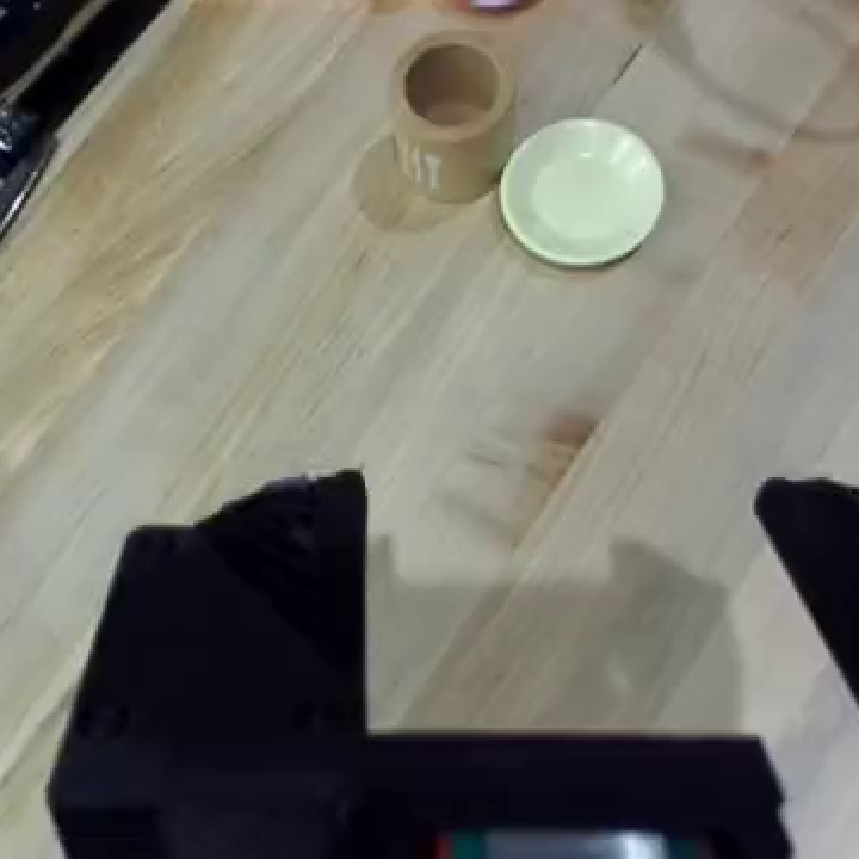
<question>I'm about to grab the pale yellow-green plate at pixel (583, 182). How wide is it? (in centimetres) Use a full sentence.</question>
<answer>A grasp on the pale yellow-green plate at pixel (583, 182) requires a jaw opening of about 8 centimetres.</answer>
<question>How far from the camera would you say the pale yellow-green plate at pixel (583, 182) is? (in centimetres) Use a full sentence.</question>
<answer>The distance from the camera to the pale yellow-green plate at pixel (583, 182) is 44 centimetres.</answer>
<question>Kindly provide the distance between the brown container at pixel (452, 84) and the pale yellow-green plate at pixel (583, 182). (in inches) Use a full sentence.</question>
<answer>The distance of the brown container at pixel (452, 84) from the pale yellow-green plate at pixel (583, 182) is about 3 inches.</answer>
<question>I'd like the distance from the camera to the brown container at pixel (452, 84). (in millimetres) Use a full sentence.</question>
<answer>The camera is separated from the brown container at pixel (452, 84) by 425 millimetres.</answer>
